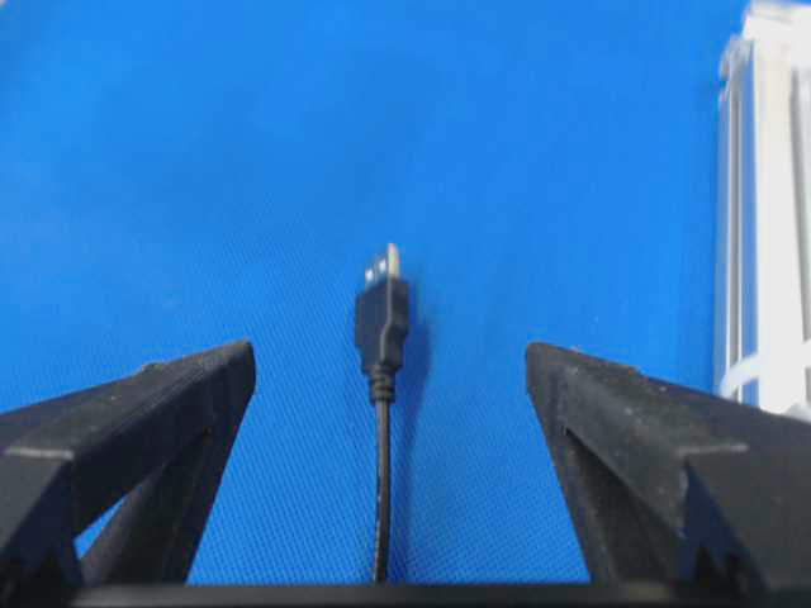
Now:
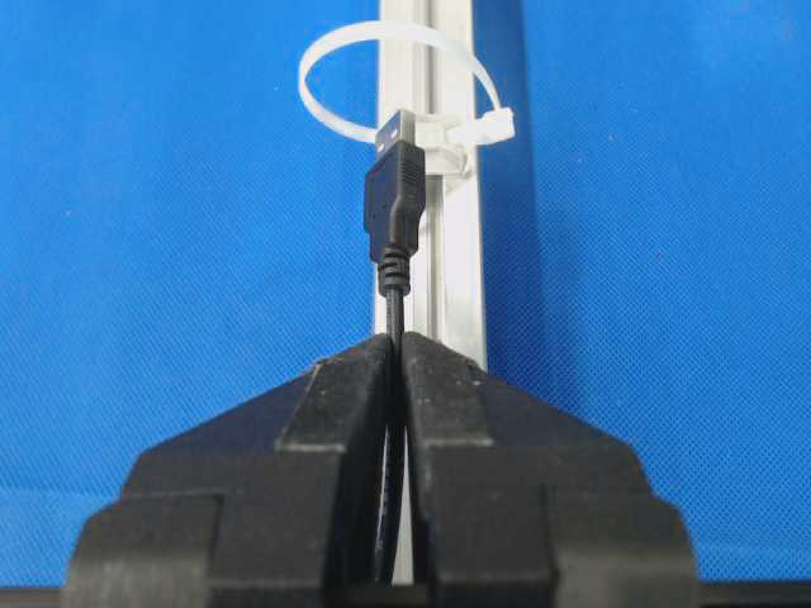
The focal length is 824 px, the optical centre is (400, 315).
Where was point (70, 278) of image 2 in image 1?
[342, 518]
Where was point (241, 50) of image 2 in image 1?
[557, 267]
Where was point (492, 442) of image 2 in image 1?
on the gripper
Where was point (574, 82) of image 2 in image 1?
out of view
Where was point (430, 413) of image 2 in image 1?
on the gripper
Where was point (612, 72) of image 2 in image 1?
out of view
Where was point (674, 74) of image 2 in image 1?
out of view
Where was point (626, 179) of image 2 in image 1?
out of view
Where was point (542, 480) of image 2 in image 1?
on the gripper
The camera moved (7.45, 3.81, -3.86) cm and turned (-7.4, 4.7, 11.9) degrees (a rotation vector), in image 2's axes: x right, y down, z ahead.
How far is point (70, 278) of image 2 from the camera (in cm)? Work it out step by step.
Same point in image 1: (342, 518)
Lens distortion: small
With the camera's turn undone = (342, 518) rotated by (7.4, -4.7, -11.9) degrees = (308, 424)
Disparity in x = 308 - 70 = 238 px
Pixels from centre = 308 - 400 = -92 px
Depth = (focal length * move right - pixels from centre * move ahead) / disparity = (824 * 7.45 - (-92) * (-3.86)) / 238 = (6138.8 - 355.12) / 238 = 5783.68 / 238 = 24.3 cm
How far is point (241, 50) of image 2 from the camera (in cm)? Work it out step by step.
Same point in image 1: (557, 267)
Lens distortion: small
With the camera's turn undone = (557, 267) rotated by (7.4, -4.7, -11.9) degrees = (466, 136)
Disparity in x = 466 - 241 = 225 px
Pixels from centre = 466 - 400 = 66 px
Depth = (focal length * move right - pixels from centre * move ahead) / disparity = (824 * 7.45 - 66 * (-3.86)) / 225 = (6138.8 - (-254.76)) / 225 = 6393.56 / 225 = 28.4 cm
